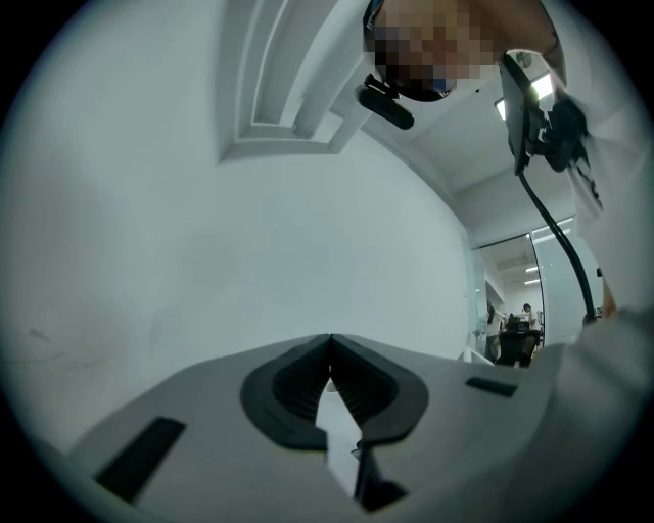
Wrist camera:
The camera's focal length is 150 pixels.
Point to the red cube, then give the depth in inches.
I don't see a red cube.
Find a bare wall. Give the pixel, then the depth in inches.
[203, 255], 16.8 inches
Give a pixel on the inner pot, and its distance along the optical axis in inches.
I'd need a view that shows the inner pot, and this one doesn't.
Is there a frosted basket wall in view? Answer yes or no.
No
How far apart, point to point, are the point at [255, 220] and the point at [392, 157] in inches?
Estimated: 44.9 inches.
